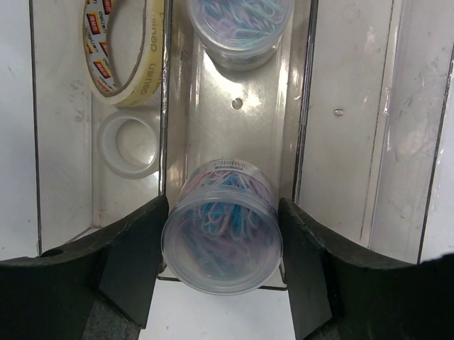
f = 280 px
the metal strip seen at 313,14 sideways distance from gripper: 6 centimeters to the right.
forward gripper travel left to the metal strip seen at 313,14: 13 centimeters.
